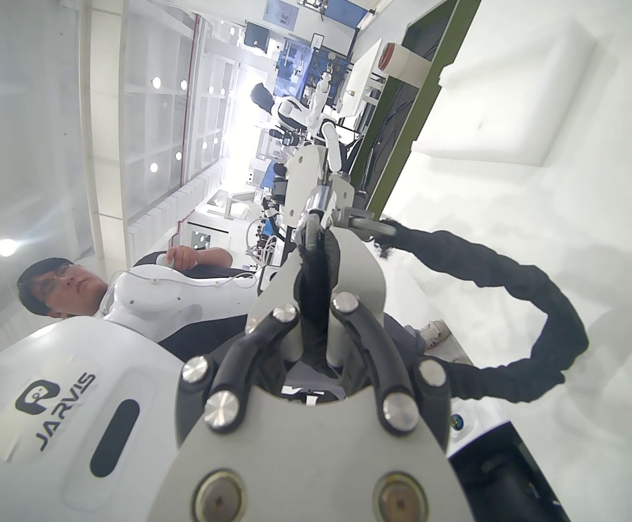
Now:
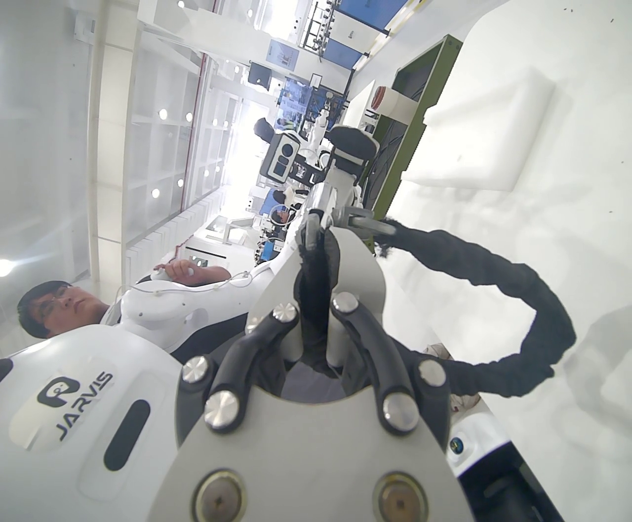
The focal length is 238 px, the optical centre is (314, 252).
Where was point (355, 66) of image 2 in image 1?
[360, 25]
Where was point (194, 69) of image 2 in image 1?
[187, 32]
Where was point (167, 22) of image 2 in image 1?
out of view
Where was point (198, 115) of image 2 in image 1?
[193, 82]
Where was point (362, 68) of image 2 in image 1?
[367, 27]
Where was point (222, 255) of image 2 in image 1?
[224, 230]
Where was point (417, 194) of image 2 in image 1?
[430, 168]
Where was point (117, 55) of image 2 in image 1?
[105, 20]
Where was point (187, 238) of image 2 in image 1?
[188, 213]
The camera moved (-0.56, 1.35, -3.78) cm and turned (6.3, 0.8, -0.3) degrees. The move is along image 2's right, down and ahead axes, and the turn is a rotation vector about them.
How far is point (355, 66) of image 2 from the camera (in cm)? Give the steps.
Same point in image 1: (360, 25)
Lens distortion: too large to triangulate
Depth: about 485.3 cm
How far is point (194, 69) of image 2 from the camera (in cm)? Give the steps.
Same point in image 1: (187, 32)
Lens distortion: too large to triangulate
Depth: about 543.3 cm
